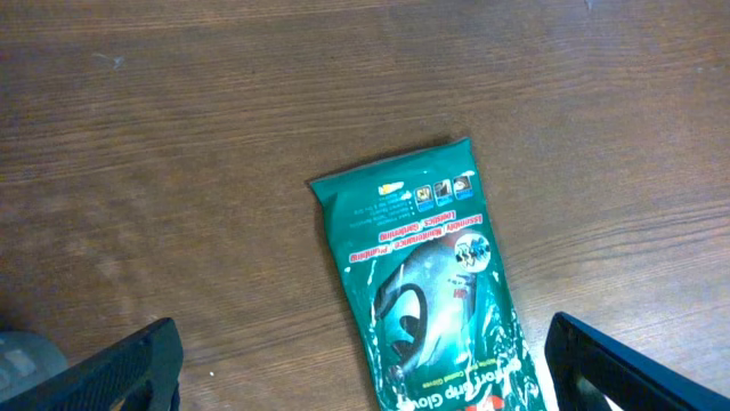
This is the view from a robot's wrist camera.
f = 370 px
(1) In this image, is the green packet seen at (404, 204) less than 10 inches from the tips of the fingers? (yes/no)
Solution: yes
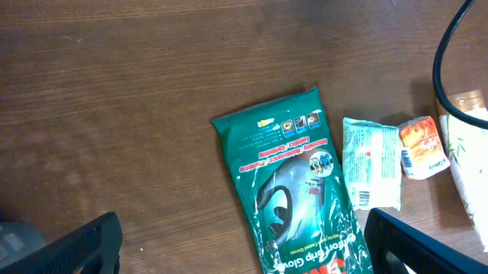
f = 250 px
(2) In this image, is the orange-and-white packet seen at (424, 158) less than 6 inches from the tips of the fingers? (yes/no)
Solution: no
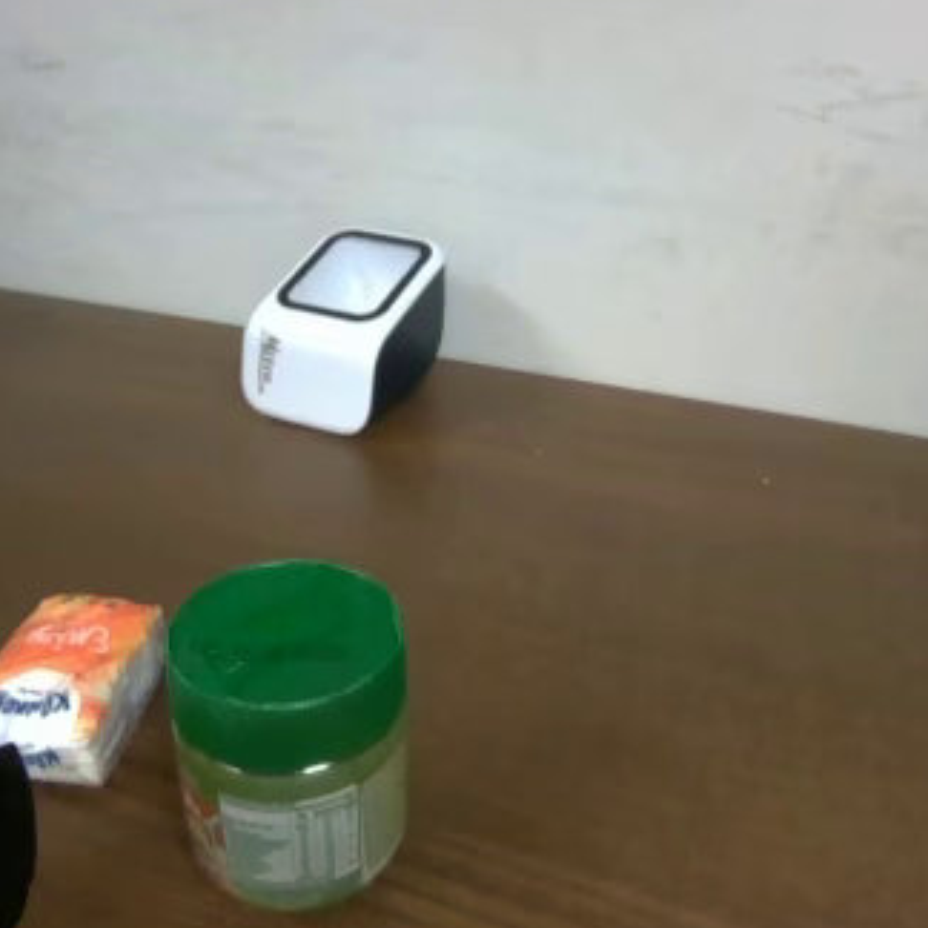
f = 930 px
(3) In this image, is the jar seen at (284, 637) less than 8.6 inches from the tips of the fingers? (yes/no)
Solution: yes
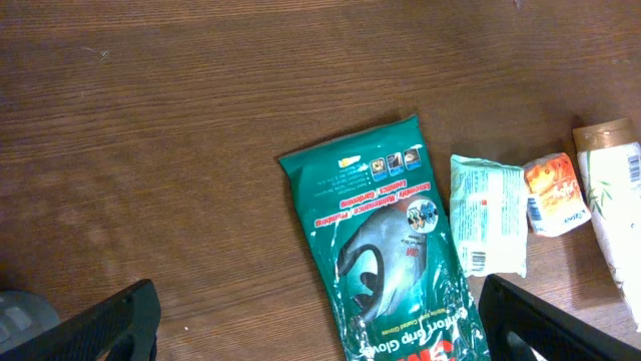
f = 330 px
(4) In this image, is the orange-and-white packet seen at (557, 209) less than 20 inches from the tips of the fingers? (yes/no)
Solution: yes
